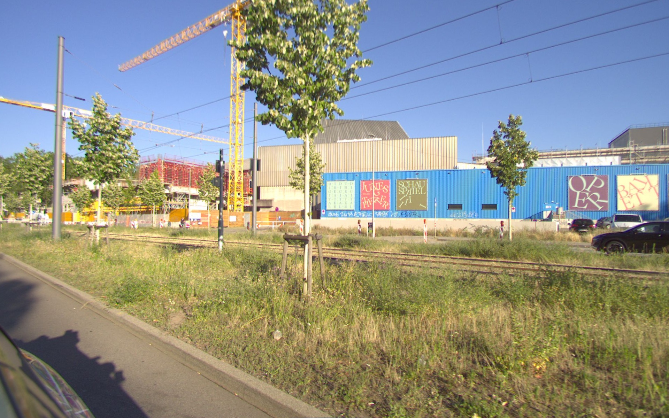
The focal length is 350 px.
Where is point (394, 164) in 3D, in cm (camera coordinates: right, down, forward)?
(1306, -839, 7005)

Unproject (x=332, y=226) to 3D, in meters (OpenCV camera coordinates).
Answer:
(0.36, 2.09, 38.99)

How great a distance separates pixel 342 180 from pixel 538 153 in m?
38.6

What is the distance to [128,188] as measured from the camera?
65829 millimetres

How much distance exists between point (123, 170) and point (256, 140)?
1306 centimetres

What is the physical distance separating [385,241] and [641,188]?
42361 mm

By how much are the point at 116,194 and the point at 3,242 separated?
83.8 feet

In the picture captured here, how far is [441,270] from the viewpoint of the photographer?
9.70 meters

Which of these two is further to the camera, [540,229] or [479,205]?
[479,205]

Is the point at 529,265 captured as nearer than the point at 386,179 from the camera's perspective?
Yes

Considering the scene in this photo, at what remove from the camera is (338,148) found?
2886 inches

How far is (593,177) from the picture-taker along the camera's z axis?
43.6 m

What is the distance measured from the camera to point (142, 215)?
55242 mm

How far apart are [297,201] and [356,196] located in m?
26.3

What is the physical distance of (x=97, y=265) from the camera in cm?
950

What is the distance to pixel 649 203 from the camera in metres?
42.0

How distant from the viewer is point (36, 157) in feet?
66.7

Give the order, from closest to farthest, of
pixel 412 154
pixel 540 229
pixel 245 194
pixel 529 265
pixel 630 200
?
pixel 529 265, pixel 540 229, pixel 630 200, pixel 412 154, pixel 245 194

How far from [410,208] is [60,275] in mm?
45188

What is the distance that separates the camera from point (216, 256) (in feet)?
32.1

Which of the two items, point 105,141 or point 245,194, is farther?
point 245,194

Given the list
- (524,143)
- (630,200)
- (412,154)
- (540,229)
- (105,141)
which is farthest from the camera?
(412,154)

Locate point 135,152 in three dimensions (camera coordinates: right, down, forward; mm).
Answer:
(-7615, -2137, 13664)
